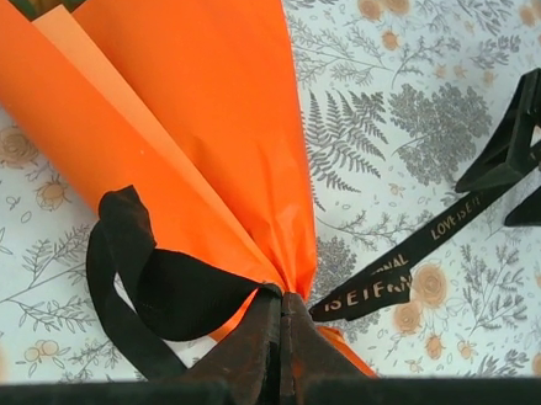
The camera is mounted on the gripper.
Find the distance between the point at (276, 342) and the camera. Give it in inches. 3.9 in.
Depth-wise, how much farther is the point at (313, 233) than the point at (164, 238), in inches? 1.9 in.
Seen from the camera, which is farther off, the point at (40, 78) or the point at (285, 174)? The point at (285, 174).
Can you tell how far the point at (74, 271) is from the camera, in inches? 12.4 in.
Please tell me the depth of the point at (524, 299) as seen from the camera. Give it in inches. 19.1 in.
